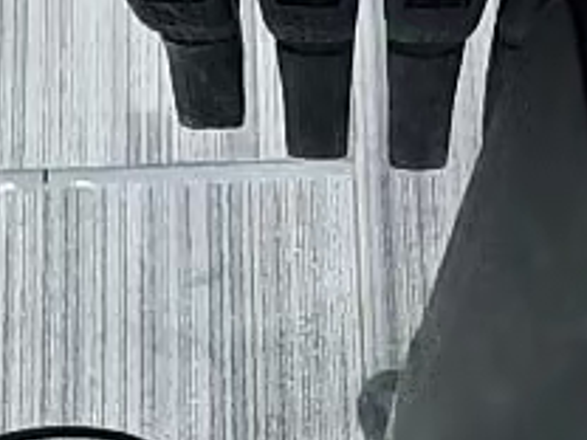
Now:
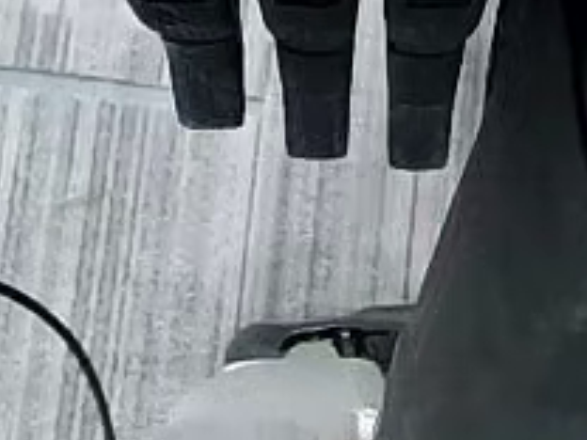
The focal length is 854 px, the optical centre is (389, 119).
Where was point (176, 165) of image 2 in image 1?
[284, 232]
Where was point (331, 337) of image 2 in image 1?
hidden
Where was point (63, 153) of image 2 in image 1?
[181, 237]
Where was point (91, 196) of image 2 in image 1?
[212, 272]
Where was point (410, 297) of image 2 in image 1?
hidden
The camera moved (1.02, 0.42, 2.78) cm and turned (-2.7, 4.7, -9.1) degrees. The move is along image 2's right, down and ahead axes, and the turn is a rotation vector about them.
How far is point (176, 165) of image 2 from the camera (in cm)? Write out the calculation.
Same point in image 1: (284, 232)
Lens distortion: small
Corrected for the turn = (284, 232) rotated by (2.7, -4.7, 9.1) degrees = (199, 169)
Parallax in x = 199 - 176 = 23 px
Pixels from centre = 199 - 389 = -190 px
Depth = (focal length · move right - pixels from centre · move ahead) / parallax = (854 · 1.02 - (-190) · 2.78) / 23 = (871.08 - (-528.2)) / 23 = 1399.28 / 23 = 60.8 cm
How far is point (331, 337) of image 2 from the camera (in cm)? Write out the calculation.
Same point in image 1: hidden, so can't triangulate
Estimated depth ≈ 56.7 cm
